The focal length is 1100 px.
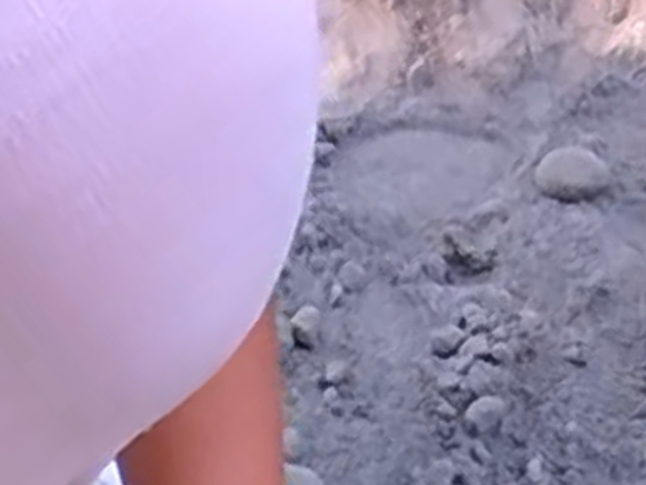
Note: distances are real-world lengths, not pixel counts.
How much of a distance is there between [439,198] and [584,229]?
86mm

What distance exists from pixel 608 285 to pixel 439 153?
14.0 cm

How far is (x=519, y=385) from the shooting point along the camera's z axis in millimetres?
543

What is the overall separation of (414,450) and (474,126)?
22.5 cm

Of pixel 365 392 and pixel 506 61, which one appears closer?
pixel 365 392

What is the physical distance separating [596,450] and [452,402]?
7.3cm

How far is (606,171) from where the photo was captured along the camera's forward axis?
24.37 inches

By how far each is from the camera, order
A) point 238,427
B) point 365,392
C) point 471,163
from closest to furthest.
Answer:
1. point 238,427
2. point 365,392
3. point 471,163

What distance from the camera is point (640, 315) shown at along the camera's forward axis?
21.94 inches

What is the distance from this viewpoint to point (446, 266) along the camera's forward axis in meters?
0.608

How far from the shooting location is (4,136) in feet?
0.431

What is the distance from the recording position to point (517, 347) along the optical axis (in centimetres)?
55.3

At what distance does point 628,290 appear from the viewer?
0.569m

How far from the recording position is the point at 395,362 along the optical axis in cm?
56.1

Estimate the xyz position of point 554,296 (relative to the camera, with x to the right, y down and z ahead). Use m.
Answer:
(0.121, 0.028, 0.574)

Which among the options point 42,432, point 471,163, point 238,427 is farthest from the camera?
point 471,163

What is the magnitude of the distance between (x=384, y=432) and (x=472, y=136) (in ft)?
0.685

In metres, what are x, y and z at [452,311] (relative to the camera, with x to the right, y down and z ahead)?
(0.069, 0.037, 0.582)

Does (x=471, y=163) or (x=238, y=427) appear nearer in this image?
(x=238, y=427)

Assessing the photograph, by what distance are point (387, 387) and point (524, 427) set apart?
0.232 feet

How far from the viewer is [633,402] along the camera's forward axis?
539mm

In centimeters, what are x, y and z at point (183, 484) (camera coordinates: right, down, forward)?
(-4.8, 8.3, 38.1)

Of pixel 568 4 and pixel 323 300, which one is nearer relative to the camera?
pixel 323 300
